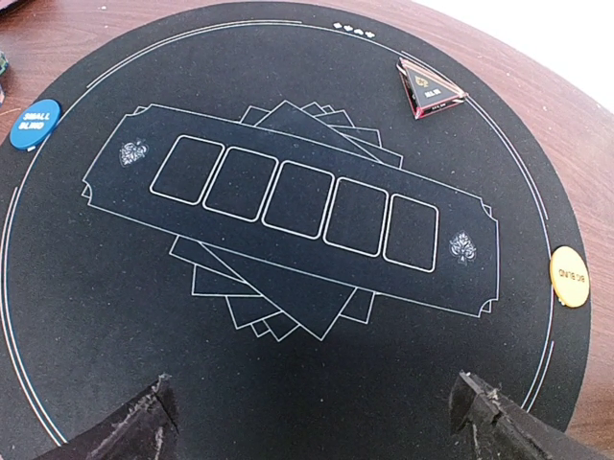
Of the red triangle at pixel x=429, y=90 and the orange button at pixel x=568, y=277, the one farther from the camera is the red triangle.
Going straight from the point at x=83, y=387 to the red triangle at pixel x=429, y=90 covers thirty-one centimetres.
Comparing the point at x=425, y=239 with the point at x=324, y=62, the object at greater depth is the point at x=324, y=62.
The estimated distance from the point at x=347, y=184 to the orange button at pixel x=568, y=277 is eighteen centimetres.
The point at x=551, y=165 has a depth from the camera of twenty-five centimetres.
